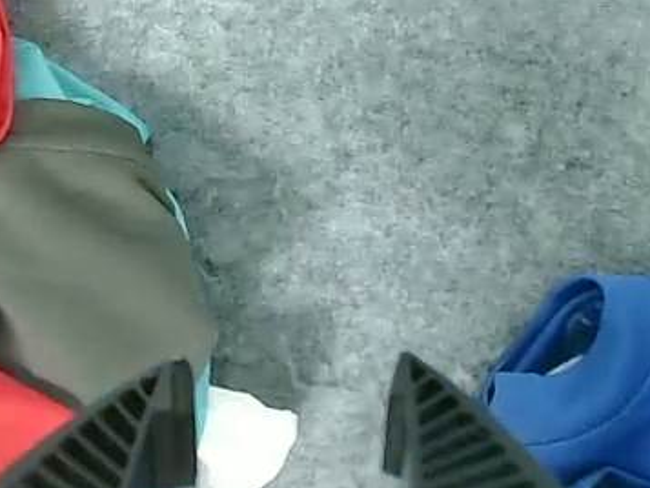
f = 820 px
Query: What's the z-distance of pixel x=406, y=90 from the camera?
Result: 260 millimeters
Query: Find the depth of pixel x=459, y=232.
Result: 263 millimeters
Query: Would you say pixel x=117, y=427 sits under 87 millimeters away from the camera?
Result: No
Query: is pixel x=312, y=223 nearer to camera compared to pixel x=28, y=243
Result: No
